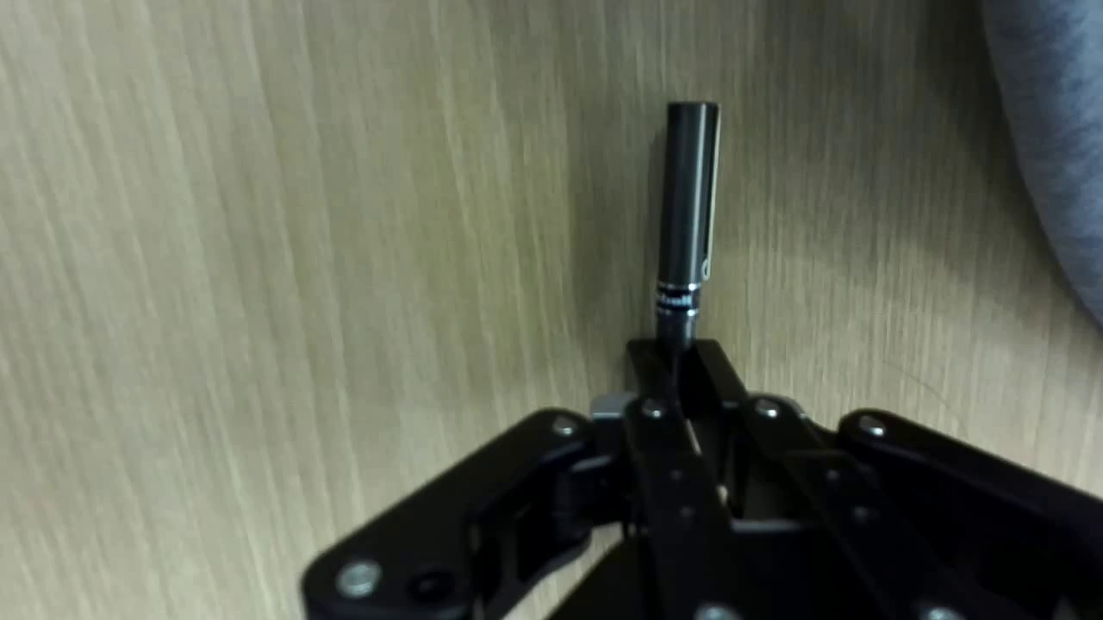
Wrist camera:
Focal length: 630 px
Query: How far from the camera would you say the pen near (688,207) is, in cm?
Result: 14.3 centimeters
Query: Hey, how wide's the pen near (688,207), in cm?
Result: 1.2 centimeters
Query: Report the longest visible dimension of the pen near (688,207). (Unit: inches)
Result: 2.5 inches
